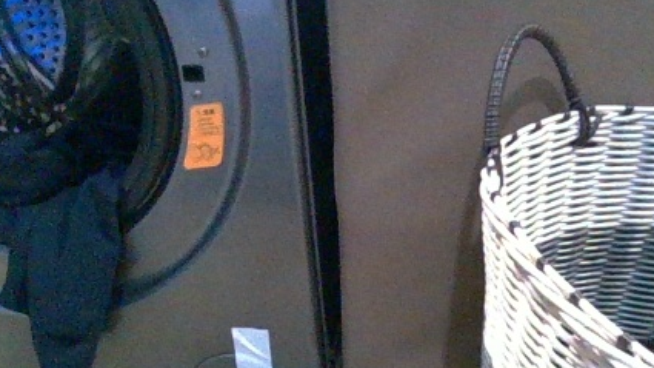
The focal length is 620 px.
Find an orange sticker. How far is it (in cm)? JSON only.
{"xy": [203, 148], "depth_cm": 56.7}
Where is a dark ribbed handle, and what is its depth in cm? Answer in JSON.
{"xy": [528, 33], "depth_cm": 47.5}
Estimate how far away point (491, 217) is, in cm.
39.6
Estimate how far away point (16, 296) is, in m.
0.633
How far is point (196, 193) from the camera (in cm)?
58.4
